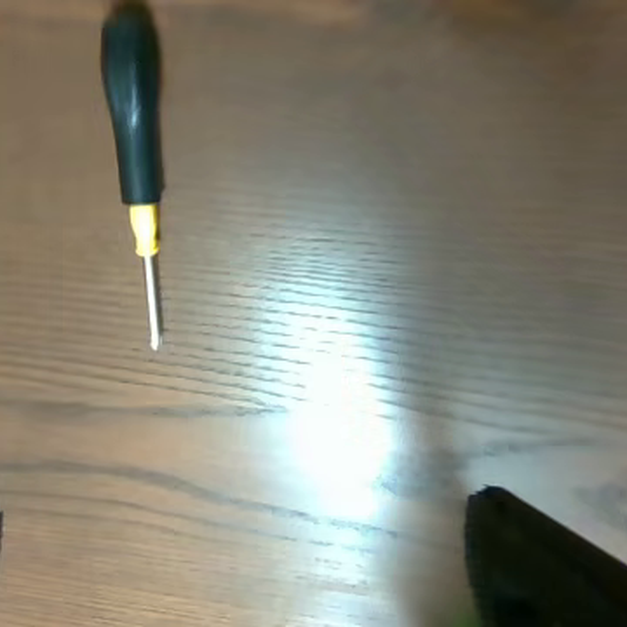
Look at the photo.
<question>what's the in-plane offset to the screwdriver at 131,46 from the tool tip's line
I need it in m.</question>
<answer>0.040 metres left, 0.069 metres up</answer>
